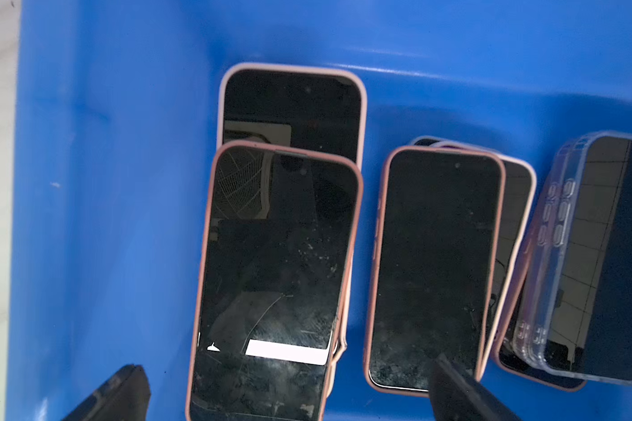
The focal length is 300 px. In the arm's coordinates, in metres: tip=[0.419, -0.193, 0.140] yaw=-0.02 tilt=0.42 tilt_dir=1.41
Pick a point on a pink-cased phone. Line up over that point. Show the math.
Pink-cased phone: at (271, 297)
Where the gripper would land: (268, 304)
Gap right in the image ≈ 0.002 m
Gap up in the image ≈ 0.003 m
Image right, in the arm's axes = (cos(yaw), sin(yaw)) = (cos(-0.02), sin(-0.02)) = (1.000, -0.020)
Image up, in the arm's axes = (-sin(yaw), cos(yaw)) = (0.020, 1.000)
Move = gap right · image right + gap up · image up = 0.002 · (1.000, -0.020) + 0.003 · (0.020, 1.000) = (0.002, 0.003) m
Target = tip + move = (0.419, -0.193) + (0.002, 0.003) = (0.421, -0.190) m
Distance to move = √(0.002² + 0.003²) = 0.004 m
Already lined up (within 0.02 m)? 0.004 < 0.02, so yes
